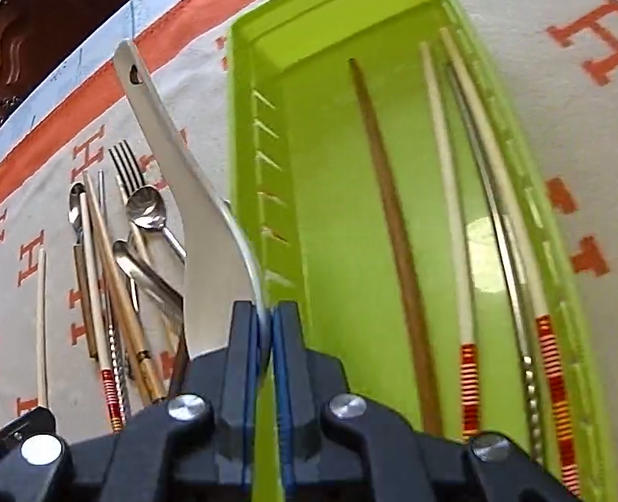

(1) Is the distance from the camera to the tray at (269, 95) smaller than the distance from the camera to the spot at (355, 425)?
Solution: No.
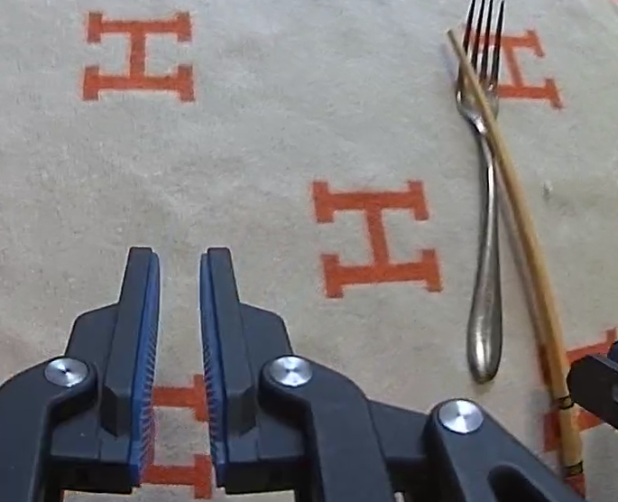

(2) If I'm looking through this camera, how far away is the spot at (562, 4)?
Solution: That's 26.4 centimeters.
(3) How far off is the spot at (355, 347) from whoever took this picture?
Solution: Around 20.1 centimeters.
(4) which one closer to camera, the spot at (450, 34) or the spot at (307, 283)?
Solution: It's the spot at (307, 283).
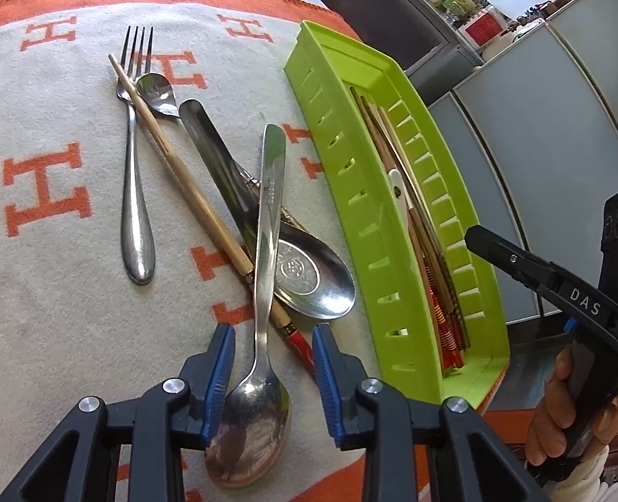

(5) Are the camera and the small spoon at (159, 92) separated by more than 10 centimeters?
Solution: Yes.
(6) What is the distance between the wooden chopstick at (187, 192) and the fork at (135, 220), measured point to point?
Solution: Around 2.9 centimeters.
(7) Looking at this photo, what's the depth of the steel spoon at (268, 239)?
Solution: Looks like 13.9 centimeters.
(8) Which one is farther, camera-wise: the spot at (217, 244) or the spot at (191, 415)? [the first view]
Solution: The spot at (217, 244) is further.
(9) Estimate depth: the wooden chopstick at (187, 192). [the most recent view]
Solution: 13.0 centimeters or so.
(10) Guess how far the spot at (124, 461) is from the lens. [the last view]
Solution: Depth: 8.0 centimeters.
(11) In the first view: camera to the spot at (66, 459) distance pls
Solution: 6.7 centimeters or so.
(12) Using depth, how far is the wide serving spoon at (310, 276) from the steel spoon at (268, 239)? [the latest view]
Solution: Best guess: 3.1 centimeters.
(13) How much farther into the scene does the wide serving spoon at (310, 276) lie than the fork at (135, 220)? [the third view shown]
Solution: Around 3.8 centimeters, I think.
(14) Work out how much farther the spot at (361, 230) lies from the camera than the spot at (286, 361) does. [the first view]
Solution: 10.9 centimeters behind.
